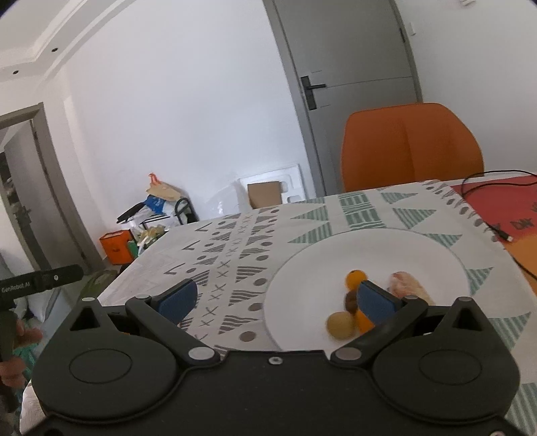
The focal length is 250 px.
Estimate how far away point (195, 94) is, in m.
1.589
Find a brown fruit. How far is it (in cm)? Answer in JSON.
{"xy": [340, 323], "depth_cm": 20.9}
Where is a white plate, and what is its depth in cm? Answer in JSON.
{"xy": [308, 289], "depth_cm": 27.4}
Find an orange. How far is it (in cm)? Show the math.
Location: (353, 277)
Edge pixels: (346, 286), (363, 271)
Apparent size = √((363 - 346)² + (286 - 271)²) = 23 px
Actual size ≈ 2.5 cm
Depth = focal length · actual size / apparent size = 250 · 2.5 / 23 = 27.2 cm
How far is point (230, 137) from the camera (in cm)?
171.2
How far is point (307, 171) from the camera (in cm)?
174.4
